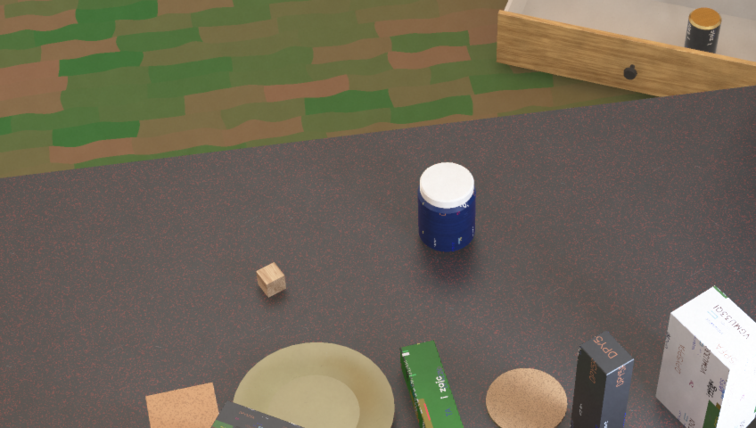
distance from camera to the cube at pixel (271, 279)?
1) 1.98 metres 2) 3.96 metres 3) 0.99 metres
1
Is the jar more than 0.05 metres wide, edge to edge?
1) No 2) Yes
2
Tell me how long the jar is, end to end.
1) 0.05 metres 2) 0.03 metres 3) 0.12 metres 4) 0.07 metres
3
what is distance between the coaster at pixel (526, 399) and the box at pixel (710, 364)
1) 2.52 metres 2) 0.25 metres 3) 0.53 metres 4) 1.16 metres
2
